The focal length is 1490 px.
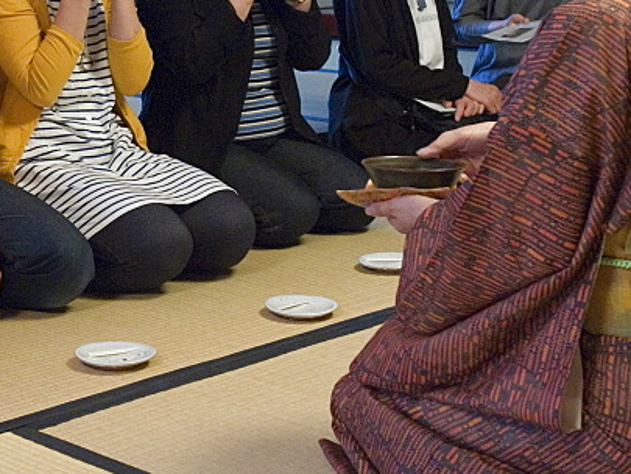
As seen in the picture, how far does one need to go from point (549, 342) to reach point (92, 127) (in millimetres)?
1870

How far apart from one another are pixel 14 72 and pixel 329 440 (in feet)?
4.65

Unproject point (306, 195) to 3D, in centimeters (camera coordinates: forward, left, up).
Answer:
(390, 3, 11)

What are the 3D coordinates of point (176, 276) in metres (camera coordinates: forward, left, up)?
(3.50, 0.33, -0.09)

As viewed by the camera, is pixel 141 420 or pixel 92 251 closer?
pixel 141 420

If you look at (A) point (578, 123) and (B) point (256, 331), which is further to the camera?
(B) point (256, 331)

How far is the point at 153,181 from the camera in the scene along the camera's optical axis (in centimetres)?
355

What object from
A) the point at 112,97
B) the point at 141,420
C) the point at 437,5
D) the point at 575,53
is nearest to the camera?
the point at 575,53

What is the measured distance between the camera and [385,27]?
421 centimetres

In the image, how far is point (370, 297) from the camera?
3.38m

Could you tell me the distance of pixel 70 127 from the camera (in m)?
3.54

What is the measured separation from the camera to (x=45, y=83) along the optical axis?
11.0 ft

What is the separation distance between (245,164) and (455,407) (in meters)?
1.95

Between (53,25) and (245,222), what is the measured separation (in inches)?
25.6

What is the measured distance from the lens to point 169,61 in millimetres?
3717

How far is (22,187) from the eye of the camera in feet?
11.3

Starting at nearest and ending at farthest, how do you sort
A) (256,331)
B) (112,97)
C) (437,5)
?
(256,331) < (112,97) < (437,5)

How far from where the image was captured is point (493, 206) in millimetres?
1918

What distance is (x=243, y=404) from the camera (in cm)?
261

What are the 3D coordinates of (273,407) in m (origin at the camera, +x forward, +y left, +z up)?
(2.60, 0.07, -0.30)

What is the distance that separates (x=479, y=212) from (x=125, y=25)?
5.73 feet

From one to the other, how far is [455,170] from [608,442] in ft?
1.43
